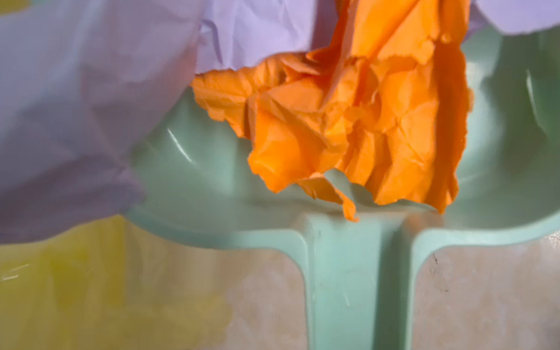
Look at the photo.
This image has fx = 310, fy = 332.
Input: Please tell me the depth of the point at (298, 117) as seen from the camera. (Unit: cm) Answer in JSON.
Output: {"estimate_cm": 8.0}
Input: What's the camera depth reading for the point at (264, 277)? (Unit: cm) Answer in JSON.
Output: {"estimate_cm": 42.4}
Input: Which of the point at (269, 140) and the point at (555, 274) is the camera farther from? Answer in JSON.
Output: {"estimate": "point at (555, 274)"}
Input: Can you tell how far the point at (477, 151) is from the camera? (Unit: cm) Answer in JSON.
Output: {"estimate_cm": 9.0}
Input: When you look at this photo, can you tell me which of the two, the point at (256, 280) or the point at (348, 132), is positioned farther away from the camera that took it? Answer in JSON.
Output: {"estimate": "point at (256, 280)"}
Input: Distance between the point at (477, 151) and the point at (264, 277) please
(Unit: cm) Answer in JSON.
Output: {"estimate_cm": 36.9}
